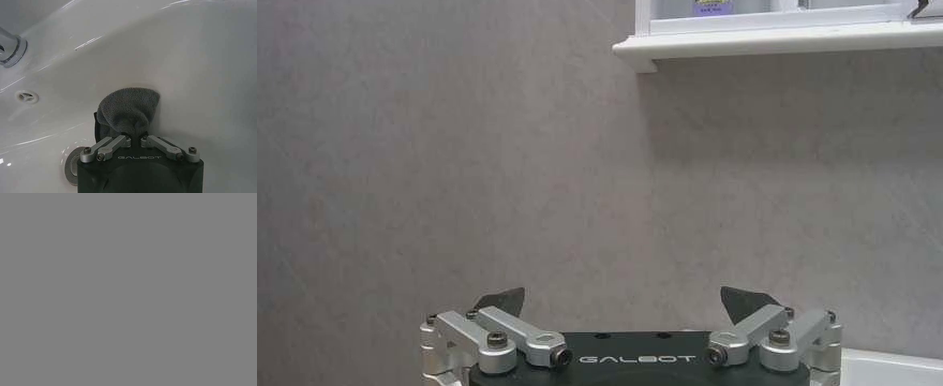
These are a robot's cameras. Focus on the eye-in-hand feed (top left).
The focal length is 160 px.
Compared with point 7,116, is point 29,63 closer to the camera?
Yes.
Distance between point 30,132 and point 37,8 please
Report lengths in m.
0.201 meters.
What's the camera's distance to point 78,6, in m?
0.191 meters.
